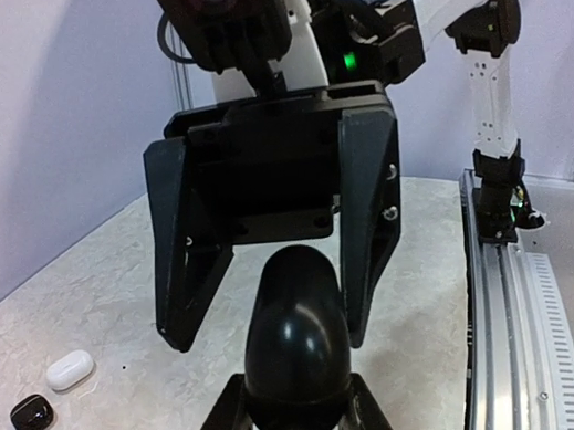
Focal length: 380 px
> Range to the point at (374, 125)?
It's 12.4 centimeters away.
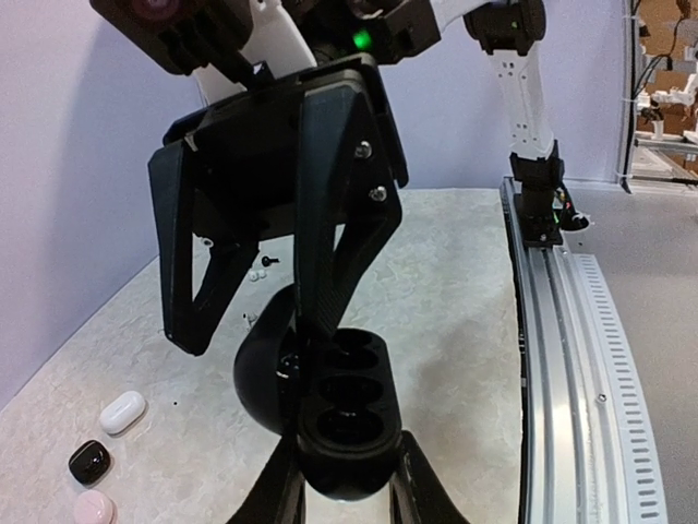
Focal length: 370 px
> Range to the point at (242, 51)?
It's 12.8 centimeters away.
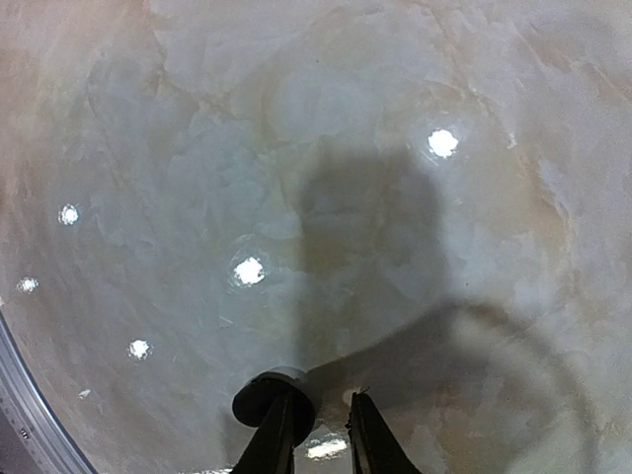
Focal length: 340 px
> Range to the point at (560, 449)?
It's 8.0 centimeters away.
